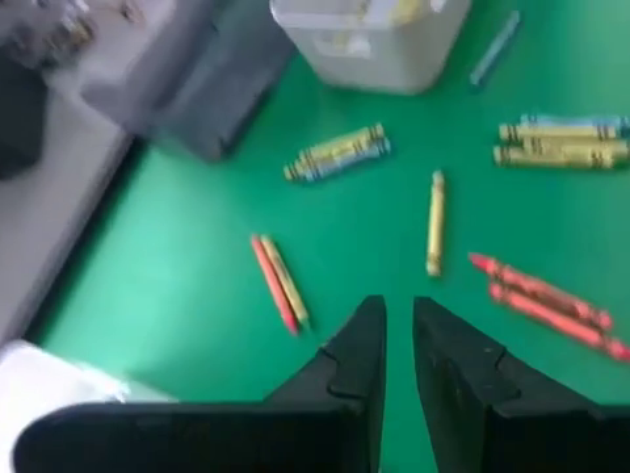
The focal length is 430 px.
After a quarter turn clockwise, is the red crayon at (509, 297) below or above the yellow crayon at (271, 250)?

below

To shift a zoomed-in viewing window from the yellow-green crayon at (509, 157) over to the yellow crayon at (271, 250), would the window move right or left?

left

